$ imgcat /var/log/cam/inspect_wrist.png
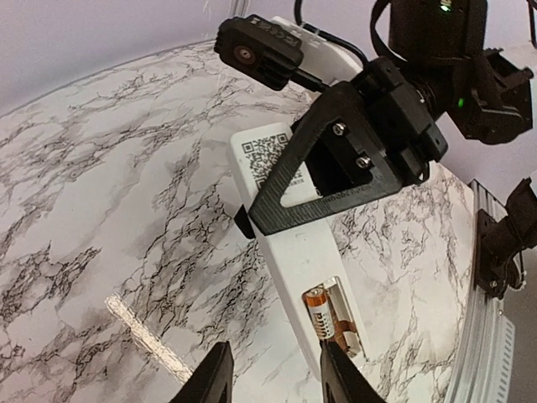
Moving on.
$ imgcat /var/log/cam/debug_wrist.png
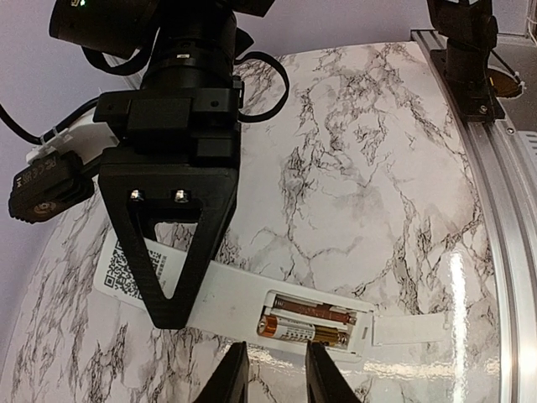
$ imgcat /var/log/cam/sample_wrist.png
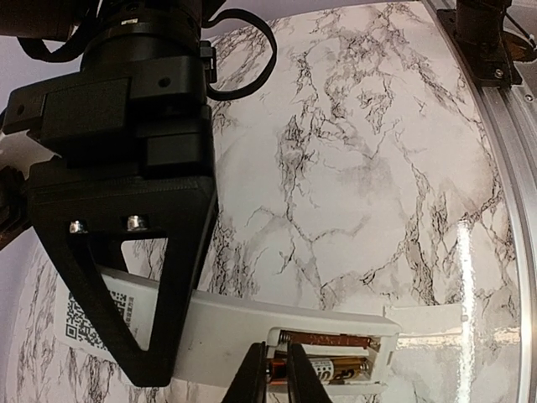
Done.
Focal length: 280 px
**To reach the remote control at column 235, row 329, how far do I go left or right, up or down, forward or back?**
0.015 m to the left, 0.006 m up, 0.007 m forward

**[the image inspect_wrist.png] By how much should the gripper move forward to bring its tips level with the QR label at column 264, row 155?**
0.076 m

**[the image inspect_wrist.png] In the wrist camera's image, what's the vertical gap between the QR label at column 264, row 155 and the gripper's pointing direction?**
0.053 m up

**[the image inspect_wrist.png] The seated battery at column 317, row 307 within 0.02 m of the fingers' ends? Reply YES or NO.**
NO

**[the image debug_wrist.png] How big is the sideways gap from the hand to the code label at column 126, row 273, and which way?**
0.074 m to the left

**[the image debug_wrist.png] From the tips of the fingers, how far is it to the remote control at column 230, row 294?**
0.045 m

